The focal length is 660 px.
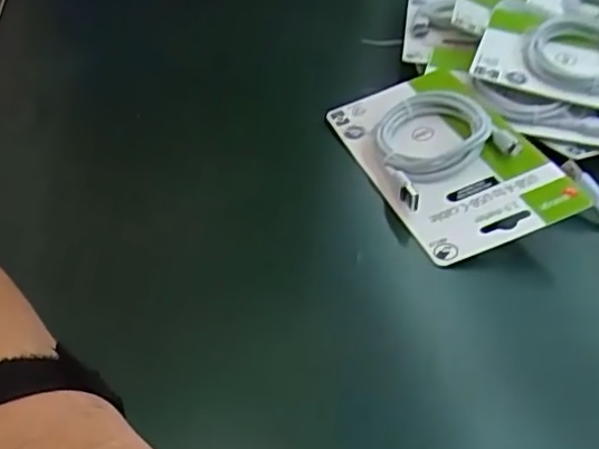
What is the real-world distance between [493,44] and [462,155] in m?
0.108

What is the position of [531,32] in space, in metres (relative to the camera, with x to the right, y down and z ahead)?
(0.156, -0.129, 0.466)

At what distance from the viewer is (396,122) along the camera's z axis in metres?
0.462

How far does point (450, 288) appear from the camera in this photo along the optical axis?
377 millimetres

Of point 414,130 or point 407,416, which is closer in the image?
point 407,416

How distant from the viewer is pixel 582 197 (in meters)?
0.381

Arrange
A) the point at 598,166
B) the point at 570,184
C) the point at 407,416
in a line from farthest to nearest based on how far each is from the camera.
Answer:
the point at 598,166 > the point at 570,184 > the point at 407,416

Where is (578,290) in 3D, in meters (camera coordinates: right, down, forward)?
(0.150, 0.036, 0.368)

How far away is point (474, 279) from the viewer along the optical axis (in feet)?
1.235

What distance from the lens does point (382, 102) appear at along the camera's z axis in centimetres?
48.6

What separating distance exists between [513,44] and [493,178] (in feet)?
0.386

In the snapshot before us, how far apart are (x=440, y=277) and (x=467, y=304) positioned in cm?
2.1

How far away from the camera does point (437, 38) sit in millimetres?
541

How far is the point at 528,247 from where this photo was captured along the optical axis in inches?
14.94

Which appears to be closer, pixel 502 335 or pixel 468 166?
pixel 502 335

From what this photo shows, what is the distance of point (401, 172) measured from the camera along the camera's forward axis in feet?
1.384

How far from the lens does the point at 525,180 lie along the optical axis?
400 millimetres

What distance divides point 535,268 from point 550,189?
0.049 m

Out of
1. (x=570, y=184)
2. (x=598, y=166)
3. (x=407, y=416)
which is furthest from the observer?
(x=598, y=166)

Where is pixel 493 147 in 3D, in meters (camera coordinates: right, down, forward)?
(0.120, -0.047, 0.424)

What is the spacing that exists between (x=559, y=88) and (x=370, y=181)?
135 mm

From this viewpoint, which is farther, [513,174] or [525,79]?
[525,79]
